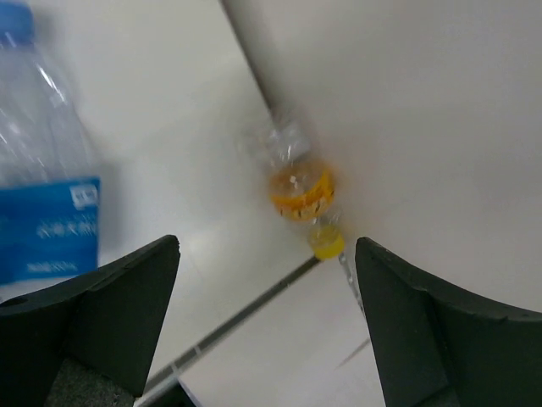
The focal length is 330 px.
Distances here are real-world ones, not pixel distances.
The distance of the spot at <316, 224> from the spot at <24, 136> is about 9.1 inches.
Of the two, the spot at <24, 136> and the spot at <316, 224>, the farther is the spot at <316, 224>.
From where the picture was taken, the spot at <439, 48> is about 6.1 inches away.
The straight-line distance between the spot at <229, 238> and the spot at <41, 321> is 9.5 inches.
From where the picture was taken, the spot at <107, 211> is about 10.0 inches away.
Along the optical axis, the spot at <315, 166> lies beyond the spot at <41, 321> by 8.9 inches.
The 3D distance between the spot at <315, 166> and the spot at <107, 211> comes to 6.8 inches.
